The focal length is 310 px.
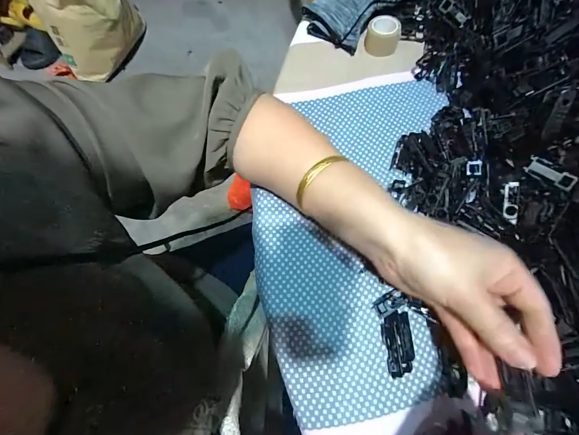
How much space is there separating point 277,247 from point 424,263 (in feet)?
0.447

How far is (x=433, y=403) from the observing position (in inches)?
9.50

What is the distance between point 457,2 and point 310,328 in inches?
14.78

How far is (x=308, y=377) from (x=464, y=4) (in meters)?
0.404

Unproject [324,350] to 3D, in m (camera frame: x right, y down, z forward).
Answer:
(0.029, 0.109, 0.255)

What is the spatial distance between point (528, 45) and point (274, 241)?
0.998ft

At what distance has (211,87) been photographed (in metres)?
0.262

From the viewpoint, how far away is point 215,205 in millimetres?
1172

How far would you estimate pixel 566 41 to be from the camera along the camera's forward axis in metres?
0.279

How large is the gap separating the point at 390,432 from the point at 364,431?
0.021 meters

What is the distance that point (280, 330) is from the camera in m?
0.261

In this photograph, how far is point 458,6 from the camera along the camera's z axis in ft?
1.098

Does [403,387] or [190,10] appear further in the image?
[190,10]

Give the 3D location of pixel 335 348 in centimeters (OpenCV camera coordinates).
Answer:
(3.9, 10.8, 25.5)

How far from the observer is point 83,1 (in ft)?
3.671

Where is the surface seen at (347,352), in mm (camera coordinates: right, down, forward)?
(48, 111, 255)

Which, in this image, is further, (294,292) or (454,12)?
(454,12)

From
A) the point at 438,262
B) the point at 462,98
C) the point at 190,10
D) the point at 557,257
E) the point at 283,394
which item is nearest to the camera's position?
the point at 438,262

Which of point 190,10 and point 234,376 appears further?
point 190,10

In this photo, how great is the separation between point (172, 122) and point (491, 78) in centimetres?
30.7

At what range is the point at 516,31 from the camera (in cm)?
29.5

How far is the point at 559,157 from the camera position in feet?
0.878

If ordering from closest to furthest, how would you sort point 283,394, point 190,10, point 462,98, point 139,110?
1. point 139,110
2. point 462,98
3. point 283,394
4. point 190,10
